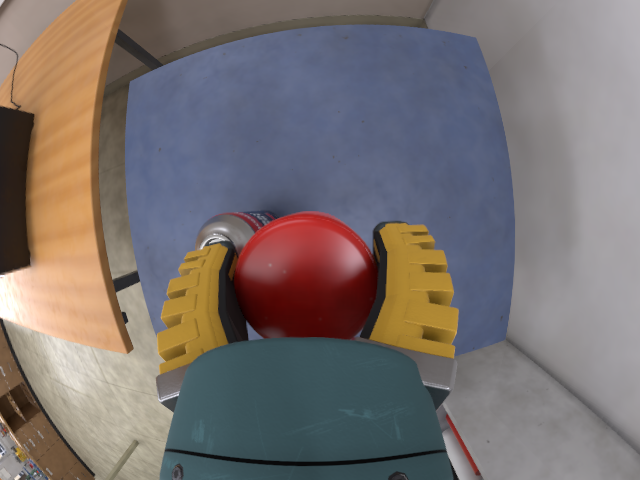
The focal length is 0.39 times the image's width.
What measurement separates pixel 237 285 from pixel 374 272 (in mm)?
58

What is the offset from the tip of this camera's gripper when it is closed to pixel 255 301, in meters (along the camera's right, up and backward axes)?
(-0.021, -0.013, 0.015)

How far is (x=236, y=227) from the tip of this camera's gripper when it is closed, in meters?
0.10

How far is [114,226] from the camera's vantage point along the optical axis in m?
1.08

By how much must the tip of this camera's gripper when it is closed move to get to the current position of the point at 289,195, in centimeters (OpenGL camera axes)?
(-3.6, 7.6, -22.8)

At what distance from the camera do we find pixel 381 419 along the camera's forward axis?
32mm

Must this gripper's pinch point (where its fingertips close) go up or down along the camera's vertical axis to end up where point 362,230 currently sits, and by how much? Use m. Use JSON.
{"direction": "up", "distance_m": 0.027}

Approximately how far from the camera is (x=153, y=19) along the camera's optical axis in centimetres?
59.1

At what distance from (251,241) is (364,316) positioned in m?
0.06

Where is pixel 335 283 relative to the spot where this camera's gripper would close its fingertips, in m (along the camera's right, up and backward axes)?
(0.013, -0.004, 0.017)

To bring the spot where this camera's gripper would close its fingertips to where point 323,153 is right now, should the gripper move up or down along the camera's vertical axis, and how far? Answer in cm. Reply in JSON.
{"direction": "up", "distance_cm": 13.5}

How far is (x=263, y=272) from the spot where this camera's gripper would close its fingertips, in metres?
0.02

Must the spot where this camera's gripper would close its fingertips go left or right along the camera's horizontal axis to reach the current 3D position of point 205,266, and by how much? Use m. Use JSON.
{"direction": "left", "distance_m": 0.042}

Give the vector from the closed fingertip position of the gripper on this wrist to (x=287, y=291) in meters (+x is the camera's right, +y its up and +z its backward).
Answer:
(-0.007, -0.008, 0.016)

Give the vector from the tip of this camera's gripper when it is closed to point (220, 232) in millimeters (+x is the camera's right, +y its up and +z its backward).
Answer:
(-73, 19, -72)

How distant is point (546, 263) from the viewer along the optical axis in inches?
20.30

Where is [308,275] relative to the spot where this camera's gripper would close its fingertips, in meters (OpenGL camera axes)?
(0.002, -0.001, 0.017)

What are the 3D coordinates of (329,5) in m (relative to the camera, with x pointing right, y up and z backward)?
(0.043, 1.056, -0.772)

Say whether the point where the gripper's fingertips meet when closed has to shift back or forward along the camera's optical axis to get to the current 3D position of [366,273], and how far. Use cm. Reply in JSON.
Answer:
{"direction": "back", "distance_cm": 1.8}

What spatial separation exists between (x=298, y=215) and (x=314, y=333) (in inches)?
2.01
